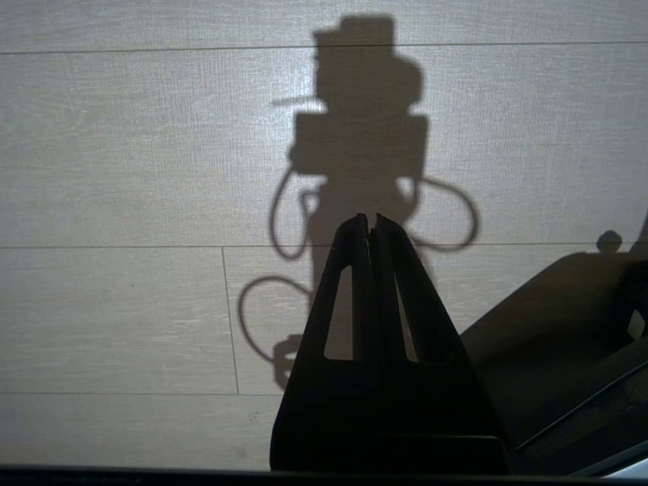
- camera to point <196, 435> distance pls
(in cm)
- 56.7 centimeters.
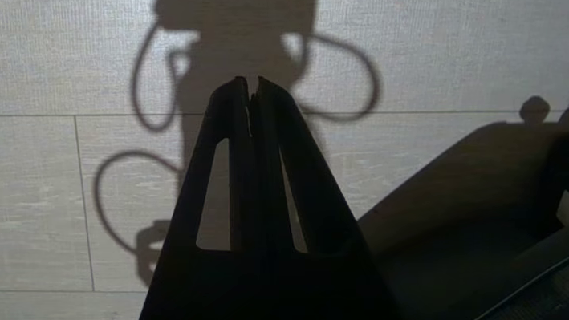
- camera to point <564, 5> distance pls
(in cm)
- 46.5 centimeters.
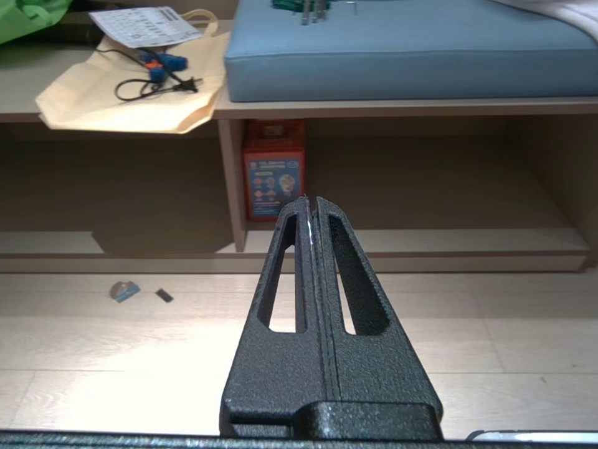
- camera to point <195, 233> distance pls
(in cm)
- 96.3 centimeters.
